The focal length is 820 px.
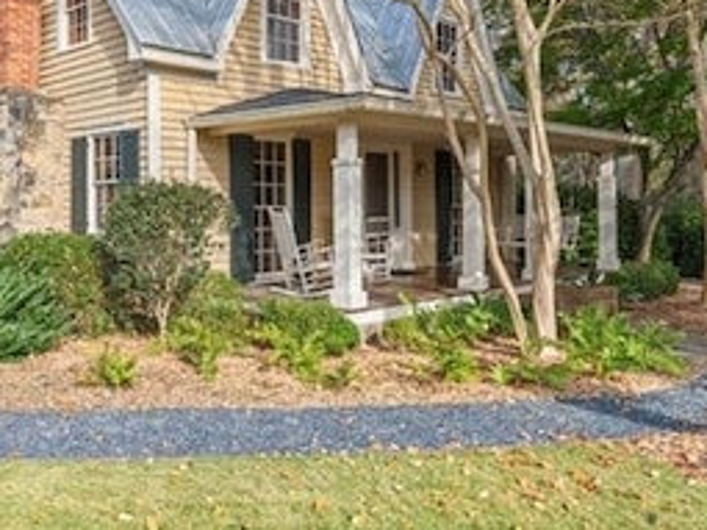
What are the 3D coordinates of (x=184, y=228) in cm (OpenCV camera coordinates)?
(-191, -41, 898)

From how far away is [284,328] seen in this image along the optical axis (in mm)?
9101

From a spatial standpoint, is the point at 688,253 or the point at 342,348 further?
the point at 688,253

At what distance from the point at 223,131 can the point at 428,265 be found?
5.78 m

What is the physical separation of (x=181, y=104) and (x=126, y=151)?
1032mm

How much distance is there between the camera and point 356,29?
13933mm

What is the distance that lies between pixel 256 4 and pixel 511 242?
19.1 ft

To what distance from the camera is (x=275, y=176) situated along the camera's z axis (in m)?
12.9

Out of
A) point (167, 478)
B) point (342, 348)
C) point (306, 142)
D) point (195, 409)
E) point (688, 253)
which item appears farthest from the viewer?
point (688, 253)

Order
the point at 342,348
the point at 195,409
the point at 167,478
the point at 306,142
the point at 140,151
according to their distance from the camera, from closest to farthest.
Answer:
the point at 167,478
the point at 195,409
the point at 342,348
the point at 140,151
the point at 306,142

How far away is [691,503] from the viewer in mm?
5128

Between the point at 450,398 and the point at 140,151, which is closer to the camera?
the point at 450,398

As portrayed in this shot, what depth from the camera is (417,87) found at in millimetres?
14515

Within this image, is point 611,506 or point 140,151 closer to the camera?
point 611,506

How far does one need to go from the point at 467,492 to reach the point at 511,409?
7.30 feet

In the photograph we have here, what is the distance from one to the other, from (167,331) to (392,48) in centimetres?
779

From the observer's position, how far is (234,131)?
37.8 ft

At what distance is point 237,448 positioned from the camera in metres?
5.76

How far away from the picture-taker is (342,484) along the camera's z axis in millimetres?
5060

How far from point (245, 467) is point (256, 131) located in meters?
7.41

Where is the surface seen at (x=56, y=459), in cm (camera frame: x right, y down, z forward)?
(-198, 129, 529)

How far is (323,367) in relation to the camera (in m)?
8.04

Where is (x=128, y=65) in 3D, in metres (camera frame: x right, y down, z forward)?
(-3.18, -2.82, 11.12)
